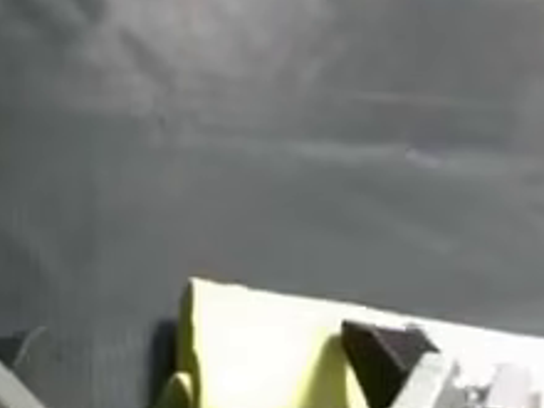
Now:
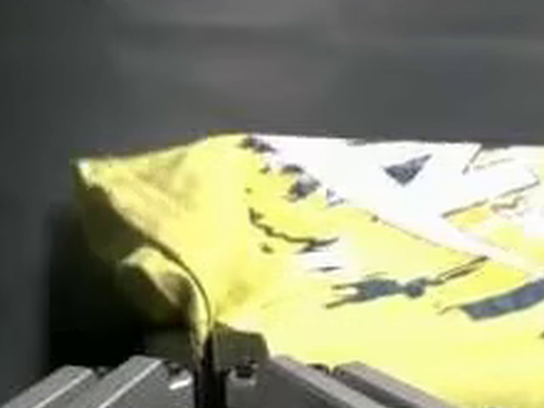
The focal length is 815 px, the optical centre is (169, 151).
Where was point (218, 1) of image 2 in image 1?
[26, 68]
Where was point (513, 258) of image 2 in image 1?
out of view
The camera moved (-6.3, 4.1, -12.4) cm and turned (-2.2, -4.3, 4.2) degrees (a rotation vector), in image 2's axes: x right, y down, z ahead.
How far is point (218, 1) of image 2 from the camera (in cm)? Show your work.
Match in image 1: (26, 68)
Lens distortion: small
Without the rotation = (26, 68) rotated by (2.2, 4.3, -4.2) degrees = (81, 46)
Shift in x = 81 − 218 = -137 px
Pixels from centre = 81 − 169 = -88 px
Depth = (focal length × move right − pixels from centre × move ahead) ÷ shift = (815 × (-6.3) − (-88) × (-12.4)) ÷ (-137) = (-5134.5 − 1091.2) ÷ (-137) = -6225.7 ÷ (-137) = 45.4 cm
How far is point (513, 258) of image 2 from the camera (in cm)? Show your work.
Match in image 1: out of view, so can't triangulate
Depth ≈ 30.6 cm
